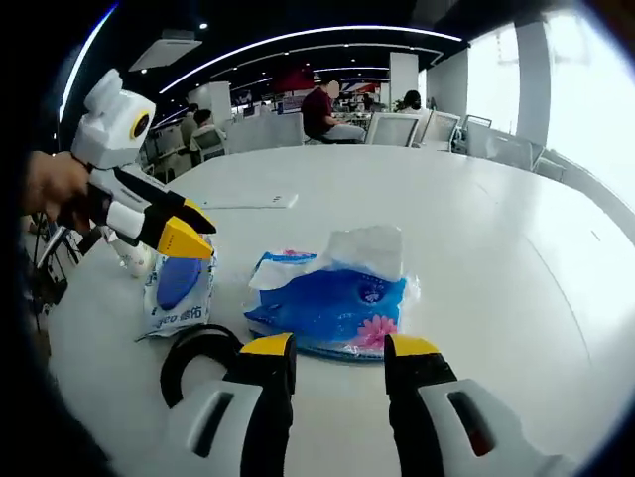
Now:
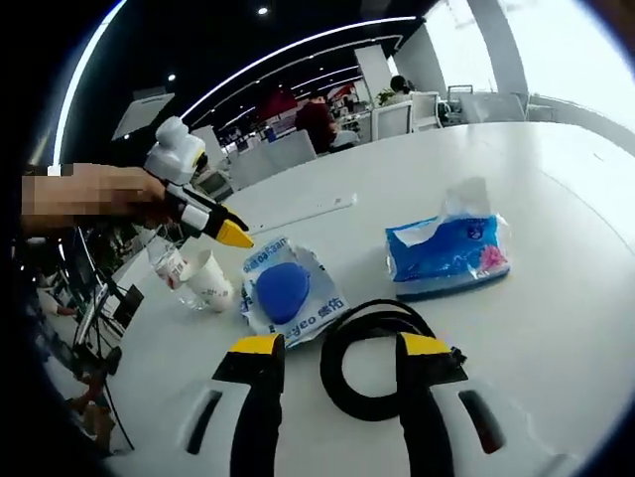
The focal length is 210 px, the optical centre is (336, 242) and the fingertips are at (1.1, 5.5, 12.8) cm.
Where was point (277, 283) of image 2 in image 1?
[175, 269]
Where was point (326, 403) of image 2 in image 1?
[159, 396]
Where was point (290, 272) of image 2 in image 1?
[188, 263]
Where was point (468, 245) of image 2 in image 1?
[355, 307]
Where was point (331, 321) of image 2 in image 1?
[185, 327]
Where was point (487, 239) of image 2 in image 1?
[385, 308]
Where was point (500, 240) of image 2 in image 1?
[403, 314]
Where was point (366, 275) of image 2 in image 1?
[236, 294]
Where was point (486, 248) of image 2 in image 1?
[376, 320]
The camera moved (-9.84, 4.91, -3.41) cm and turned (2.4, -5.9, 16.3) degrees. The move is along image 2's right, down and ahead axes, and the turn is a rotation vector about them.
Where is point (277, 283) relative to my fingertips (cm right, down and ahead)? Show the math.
Same point in image 1: (175, 269)
Lens distortion: too large to triangulate
Estimated depth: about 28.3 cm
Right of the camera: about -8.3 cm
Down from the camera: about 5.9 cm
From the fingertips = (right, down, depth) - fingertips = (-8.3, 5.9, 28.3) - (1.1, 5.5, 12.8) = (-9.4, 0.4, 15.5) cm
Is that point where the fingertips would close? no
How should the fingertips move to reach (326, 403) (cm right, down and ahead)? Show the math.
Same point in image 1: (159, 396)
Lens distortion: too large to triangulate
Estimated depth: about 14.7 cm
Right of the camera: about -0.8 cm
Down from the camera: about 14.5 cm
From the fingertips = (right, down, depth) - fingertips = (-0.8, 14.5, 14.7) - (1.1, 5.5, 12.8) = (-1.9, 9.0, 1.9) cm
Is that point where the fingertips would close? no
